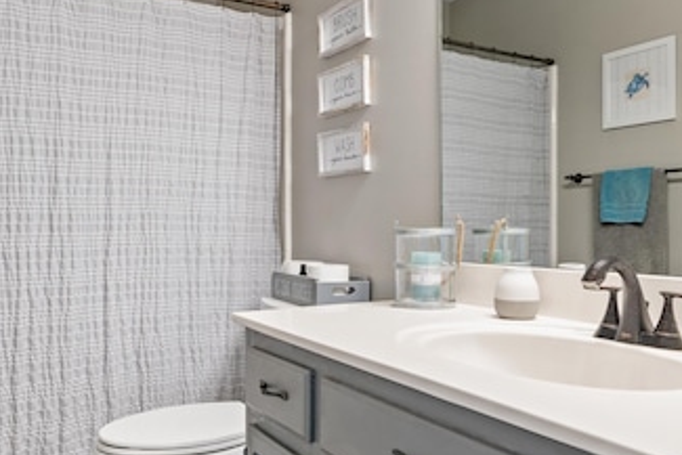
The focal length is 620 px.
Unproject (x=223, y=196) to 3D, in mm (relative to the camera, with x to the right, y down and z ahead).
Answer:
(-453, -122, 2454)

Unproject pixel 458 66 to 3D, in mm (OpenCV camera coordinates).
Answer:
(326, -444, 1705)

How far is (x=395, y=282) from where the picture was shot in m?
1.84

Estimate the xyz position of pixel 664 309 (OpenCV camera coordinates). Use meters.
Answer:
(0.57, 0.15, 1.08)

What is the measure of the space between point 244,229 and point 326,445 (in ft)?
4.72

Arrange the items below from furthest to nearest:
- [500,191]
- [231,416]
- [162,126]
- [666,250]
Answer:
[162,126] → [231,416] → [500,191] → [666,250]

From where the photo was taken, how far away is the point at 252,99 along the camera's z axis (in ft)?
8.29

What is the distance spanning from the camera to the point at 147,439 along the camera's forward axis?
179 cm

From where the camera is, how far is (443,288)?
1.65 meters

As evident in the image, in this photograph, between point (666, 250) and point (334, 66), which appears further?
point (334, 66)

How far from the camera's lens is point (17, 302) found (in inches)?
82.8

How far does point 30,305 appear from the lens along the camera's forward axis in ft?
6.96

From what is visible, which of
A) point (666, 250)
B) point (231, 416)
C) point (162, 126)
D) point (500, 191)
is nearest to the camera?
point (666, 250)

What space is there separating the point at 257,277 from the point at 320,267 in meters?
0.51

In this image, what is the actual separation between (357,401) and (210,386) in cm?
150

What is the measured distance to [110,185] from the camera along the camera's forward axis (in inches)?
88.3

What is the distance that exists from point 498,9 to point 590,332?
843 mm

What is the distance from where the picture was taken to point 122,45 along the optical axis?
228 centimetres

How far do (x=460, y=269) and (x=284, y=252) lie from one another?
1067 millimetres

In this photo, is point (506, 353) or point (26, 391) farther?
point (26, 391)

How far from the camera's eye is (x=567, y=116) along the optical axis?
55.6 inches

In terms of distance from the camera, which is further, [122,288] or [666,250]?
[122,288]

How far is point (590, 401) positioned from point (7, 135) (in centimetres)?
201
